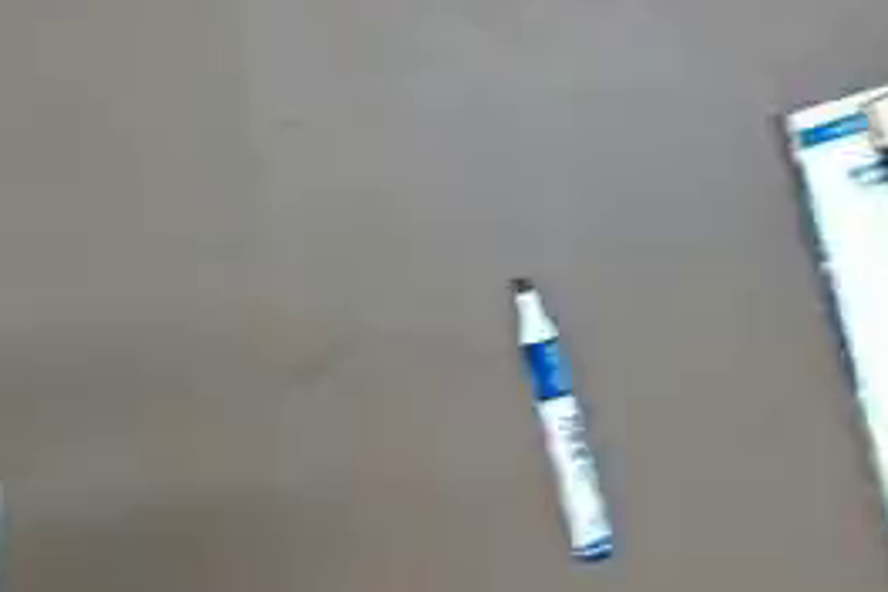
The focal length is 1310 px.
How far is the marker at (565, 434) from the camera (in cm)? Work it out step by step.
True size ≈ 13.5 cm
Endpoints: (530, 284), (595, 559)
Size in the image = sqrt((595 - 530)^2 + (559 - 284)^2) = 283 px
Depth = focal length * true size / size in the image = 1310 * 13.5 / 283 = 62.5 cm
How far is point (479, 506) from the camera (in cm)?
61.2
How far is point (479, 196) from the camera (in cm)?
60.9
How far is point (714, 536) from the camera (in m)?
0.628
